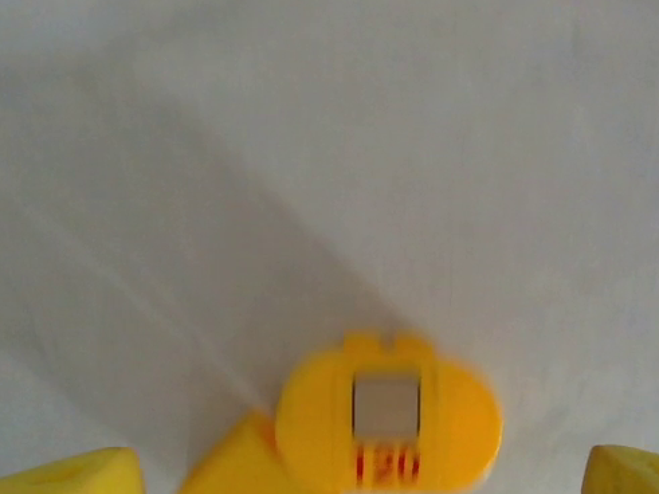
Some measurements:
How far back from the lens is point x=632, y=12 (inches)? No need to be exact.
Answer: 7 inches.
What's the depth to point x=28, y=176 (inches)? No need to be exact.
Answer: It's 7 inches away.
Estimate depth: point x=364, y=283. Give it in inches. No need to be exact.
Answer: 7 inches.
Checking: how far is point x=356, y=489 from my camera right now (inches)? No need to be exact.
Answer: Around 6 inches.
